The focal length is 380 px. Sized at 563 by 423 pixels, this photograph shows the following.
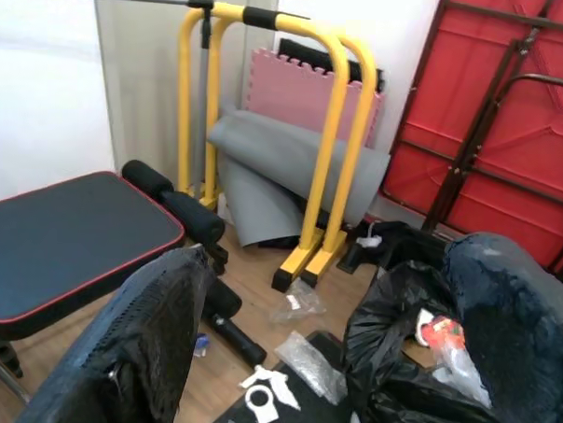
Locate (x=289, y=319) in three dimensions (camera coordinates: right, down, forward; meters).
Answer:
(0.023, 0.317, 1.118)

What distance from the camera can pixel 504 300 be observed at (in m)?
0.074

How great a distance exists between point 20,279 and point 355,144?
0.871 meters

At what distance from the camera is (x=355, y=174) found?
1.233m

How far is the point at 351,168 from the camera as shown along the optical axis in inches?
45.43

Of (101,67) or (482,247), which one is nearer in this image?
(482,247)

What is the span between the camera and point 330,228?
128.2 cm

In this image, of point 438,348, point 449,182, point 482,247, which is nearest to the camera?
point 482,247

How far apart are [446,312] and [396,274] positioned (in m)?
0.169

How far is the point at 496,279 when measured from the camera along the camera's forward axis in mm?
78

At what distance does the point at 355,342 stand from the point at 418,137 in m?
0.733

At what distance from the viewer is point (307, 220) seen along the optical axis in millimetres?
1268

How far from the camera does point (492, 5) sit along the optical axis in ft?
3.291

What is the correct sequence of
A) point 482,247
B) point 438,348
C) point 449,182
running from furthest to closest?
1. point 449,182
2. point 438,348
3. point 482,247

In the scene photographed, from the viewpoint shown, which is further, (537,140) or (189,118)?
(189,118)

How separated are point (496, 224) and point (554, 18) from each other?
1.928 ft

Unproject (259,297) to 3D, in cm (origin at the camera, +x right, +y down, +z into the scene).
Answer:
(-6.9, 26.9, 119.7)

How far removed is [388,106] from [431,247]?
564 mm

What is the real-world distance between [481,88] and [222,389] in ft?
3.565

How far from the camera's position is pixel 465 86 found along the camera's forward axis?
3.662ft

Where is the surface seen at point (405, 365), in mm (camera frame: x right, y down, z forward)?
(269, 335, 826)

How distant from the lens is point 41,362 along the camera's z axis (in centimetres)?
92.9
